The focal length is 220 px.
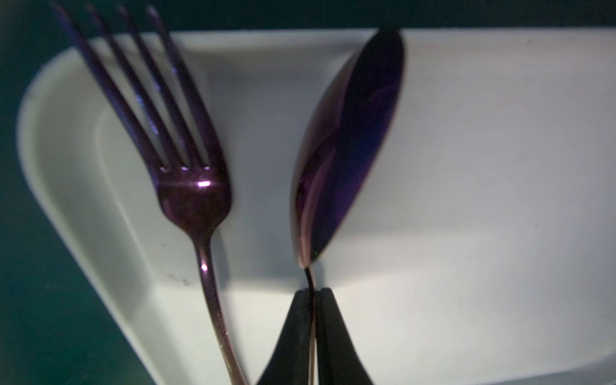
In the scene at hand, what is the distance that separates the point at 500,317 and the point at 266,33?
183 mm

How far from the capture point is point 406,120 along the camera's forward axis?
2.86 inches

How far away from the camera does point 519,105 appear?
0.075m

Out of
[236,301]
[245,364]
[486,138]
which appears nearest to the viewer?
[486,138]

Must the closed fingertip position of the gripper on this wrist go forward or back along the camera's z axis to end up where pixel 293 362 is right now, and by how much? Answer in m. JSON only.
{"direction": "back", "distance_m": 0.035}

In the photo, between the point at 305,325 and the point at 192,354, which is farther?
the point at 192,354

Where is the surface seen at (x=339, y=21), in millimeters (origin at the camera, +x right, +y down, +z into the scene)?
(9, -43, 60)

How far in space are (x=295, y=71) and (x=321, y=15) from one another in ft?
0.050

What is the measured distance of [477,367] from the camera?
0.152 metres

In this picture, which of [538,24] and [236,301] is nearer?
[538,24]

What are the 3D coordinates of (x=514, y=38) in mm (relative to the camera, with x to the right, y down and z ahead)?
(63, -42, 65)

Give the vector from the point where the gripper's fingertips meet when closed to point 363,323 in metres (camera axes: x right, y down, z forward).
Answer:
(0.026, 0.019, 0.024)

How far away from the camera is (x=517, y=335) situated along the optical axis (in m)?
0.139

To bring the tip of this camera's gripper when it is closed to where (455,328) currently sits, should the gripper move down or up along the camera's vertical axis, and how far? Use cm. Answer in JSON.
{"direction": "down", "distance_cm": 2.8}

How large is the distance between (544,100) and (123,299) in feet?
0.555

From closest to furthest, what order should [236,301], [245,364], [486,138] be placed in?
1. [486,138]
2. [236,301]
3. [245,364]

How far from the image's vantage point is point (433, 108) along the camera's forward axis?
0.237ft

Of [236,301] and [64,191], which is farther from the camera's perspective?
[236,301]

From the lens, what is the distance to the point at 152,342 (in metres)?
0.097

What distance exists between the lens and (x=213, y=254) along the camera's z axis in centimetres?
8.8

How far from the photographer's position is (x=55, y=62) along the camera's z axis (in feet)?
0.177

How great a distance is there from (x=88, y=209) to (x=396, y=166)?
10.4cm

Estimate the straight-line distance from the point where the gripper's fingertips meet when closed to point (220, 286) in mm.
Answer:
44

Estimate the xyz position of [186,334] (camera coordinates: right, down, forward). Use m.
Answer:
(-0.059, 0.068, 0.107)

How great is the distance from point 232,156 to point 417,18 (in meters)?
0.067

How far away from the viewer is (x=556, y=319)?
13.6 cm
